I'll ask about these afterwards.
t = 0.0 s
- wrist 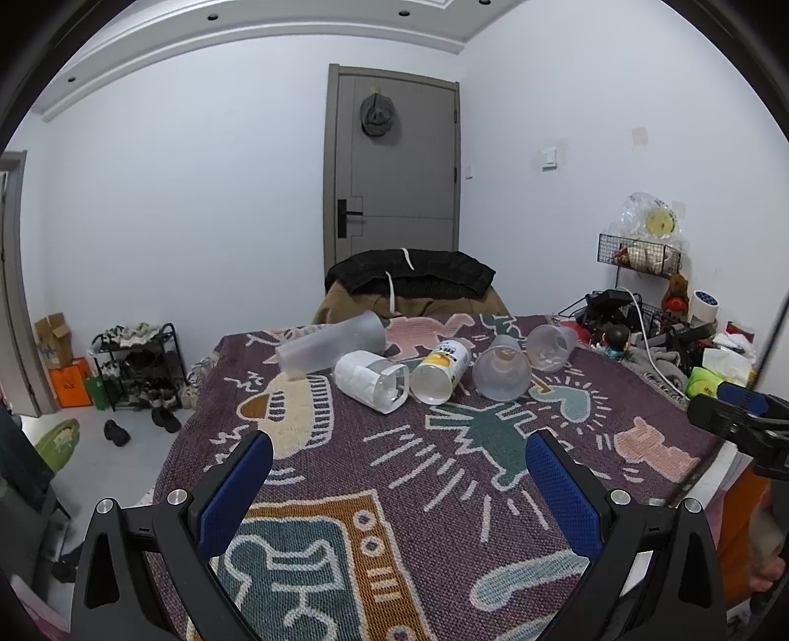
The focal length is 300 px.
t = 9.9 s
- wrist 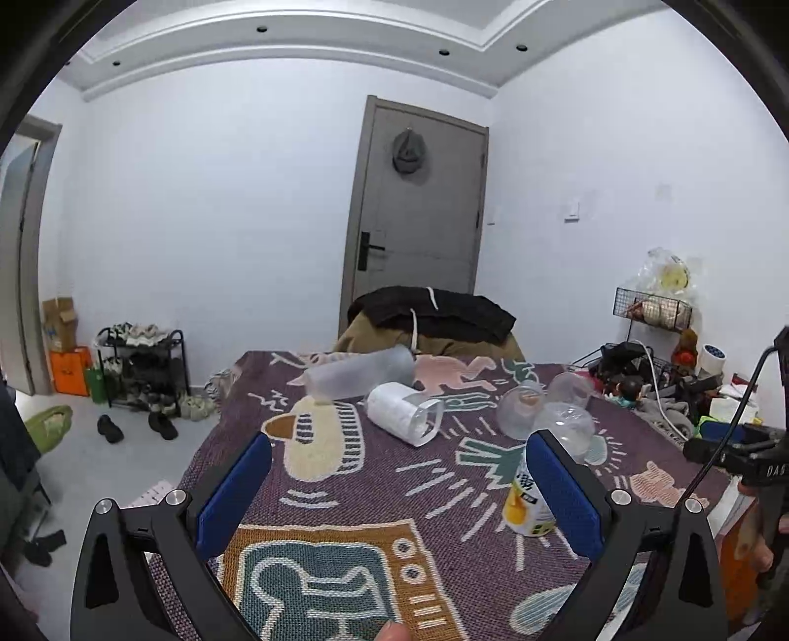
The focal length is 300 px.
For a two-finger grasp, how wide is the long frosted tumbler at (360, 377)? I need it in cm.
about 7.0 centimetres
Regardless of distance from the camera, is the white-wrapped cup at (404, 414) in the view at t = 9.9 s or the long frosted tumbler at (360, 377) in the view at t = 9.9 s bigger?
the long frosted tumbler
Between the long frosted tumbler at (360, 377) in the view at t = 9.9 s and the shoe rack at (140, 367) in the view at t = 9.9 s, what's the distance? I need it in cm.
about 169.8 centimetres
